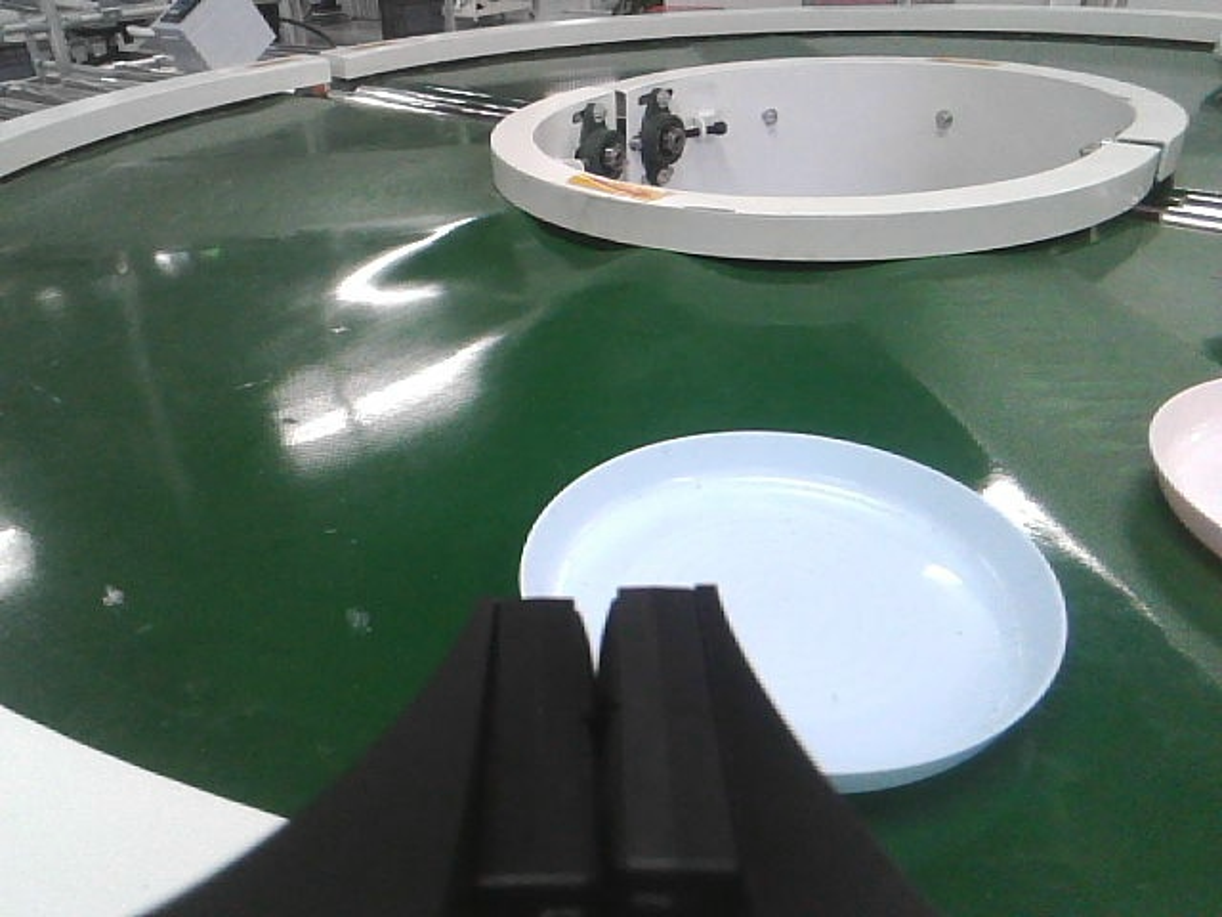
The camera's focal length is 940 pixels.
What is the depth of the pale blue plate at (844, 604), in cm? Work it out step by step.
Actual size ~ 18.1 cm
Edge pixels: (601, 465), (1030, 711)
Apparent size = sqrt((1030 - 601)**2 + (711 - 465)**2) = 495 px
Depth = focal length * actual size / apparent size = 940 * 18.1 / 495 = 34.4 cm
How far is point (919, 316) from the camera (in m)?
0.56
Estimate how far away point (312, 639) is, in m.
0.34
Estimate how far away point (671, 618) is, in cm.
10.6
